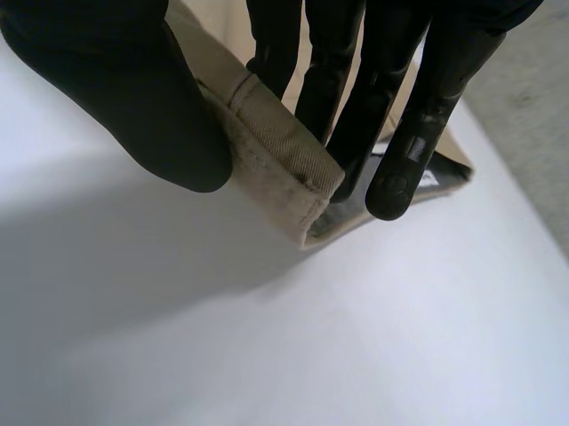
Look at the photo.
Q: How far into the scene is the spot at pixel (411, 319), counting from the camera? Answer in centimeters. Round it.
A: 24 cm.
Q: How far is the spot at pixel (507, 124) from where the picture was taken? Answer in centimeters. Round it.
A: 59 cm.
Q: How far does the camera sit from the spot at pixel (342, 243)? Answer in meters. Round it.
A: 0.23 m.
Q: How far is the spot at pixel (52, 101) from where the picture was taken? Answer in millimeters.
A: 155 mm.
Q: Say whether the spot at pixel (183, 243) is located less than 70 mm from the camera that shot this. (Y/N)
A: N.
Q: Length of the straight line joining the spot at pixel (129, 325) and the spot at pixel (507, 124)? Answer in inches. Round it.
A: 26 in.
